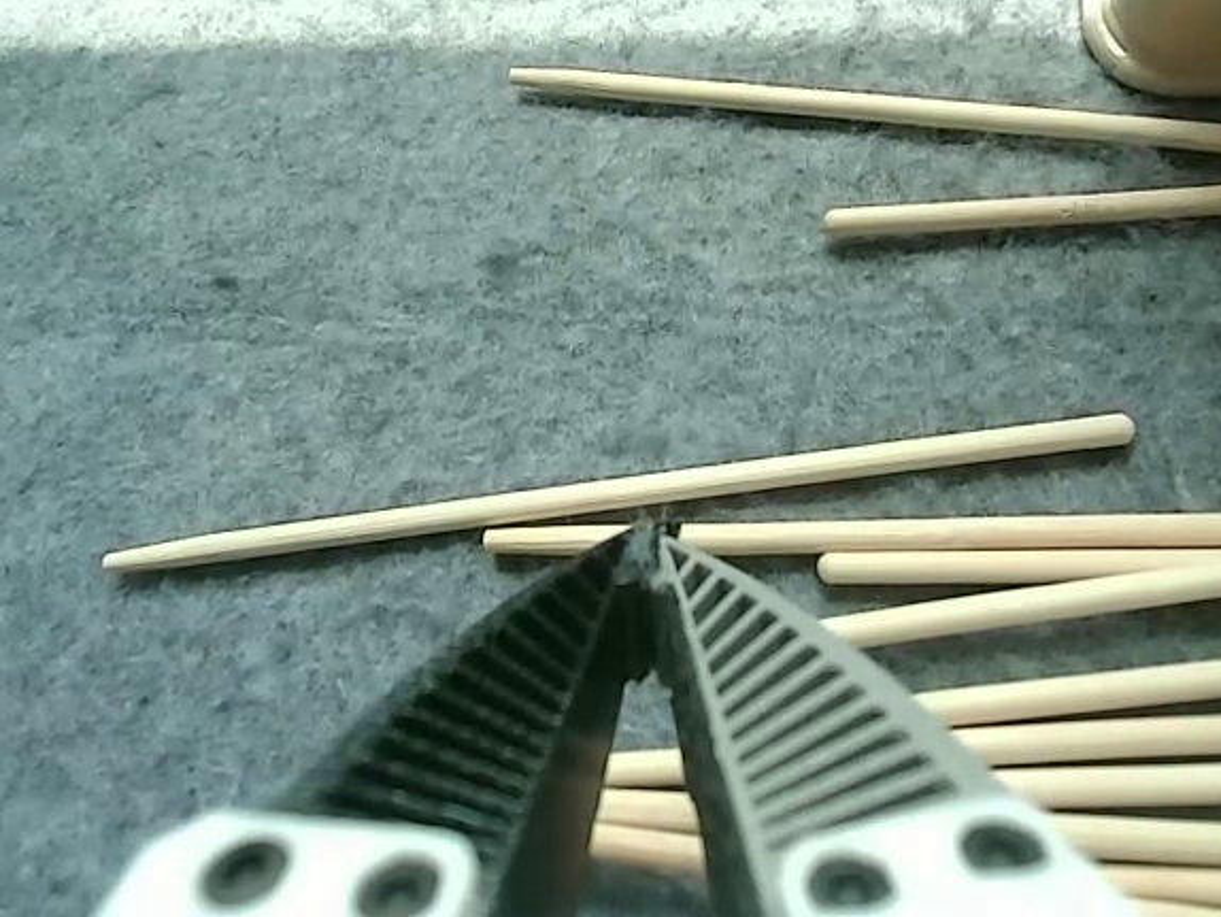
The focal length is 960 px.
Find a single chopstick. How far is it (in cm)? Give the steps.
Position in the image: (639, 492)
Edges: (102, 560), (1132, 427)
Apparent size = sqrt((1132 - 102)^2 + (560 - 427)^2) = 1039 px
True size ≈ 19.3 cm
Distance = focal length * true size / apparent size = 960 * 19.3 / 1039 = 17.8 cm
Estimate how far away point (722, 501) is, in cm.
17.6
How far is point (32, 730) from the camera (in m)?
0.177
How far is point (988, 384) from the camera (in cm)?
17.9
